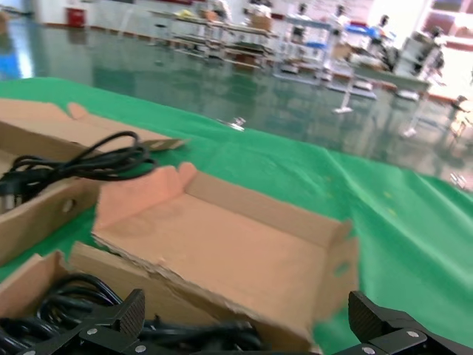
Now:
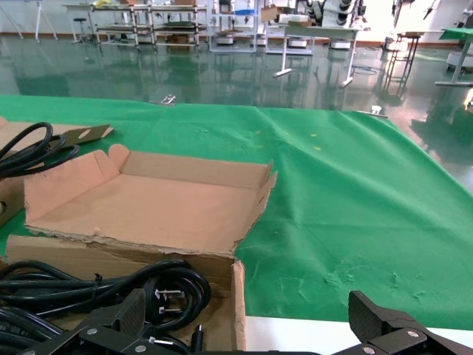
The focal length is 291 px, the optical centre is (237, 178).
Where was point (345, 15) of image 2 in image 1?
[420, 66]
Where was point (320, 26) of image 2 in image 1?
[392, 73]
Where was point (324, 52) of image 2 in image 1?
[388, 98]
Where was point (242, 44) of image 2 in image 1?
[305, 74]
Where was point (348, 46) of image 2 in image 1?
[415, 97]
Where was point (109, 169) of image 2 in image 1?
[175, 187]
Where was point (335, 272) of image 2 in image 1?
out of view
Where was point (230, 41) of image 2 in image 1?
[295, 70]
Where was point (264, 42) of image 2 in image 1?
[329, 77]
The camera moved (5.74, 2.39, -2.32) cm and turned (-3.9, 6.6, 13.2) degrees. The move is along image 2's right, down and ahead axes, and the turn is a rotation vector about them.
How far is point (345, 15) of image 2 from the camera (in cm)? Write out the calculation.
In image 1: (420, 66)
Lens distortion: small
With the camera's turn undone = (420, 66) rotated by (3.9, -6.6, -13.2) degrees = (350, 15)
Parallax in x = 350 - 345 = 5 px, too small to triangulate
Estimated depth: about 294.9 cm
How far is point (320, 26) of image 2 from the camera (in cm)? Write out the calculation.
In image 1: (392, 73)
Lens distortion: small
With the camera's turn undone = (392, 73) rotated by (3.9, -6.6, -13.2) degrees = (326, 27)
Parallax in x = 326 - 320 = 6 px, too small to triangulate
Estimated depth: about 310.1 cm
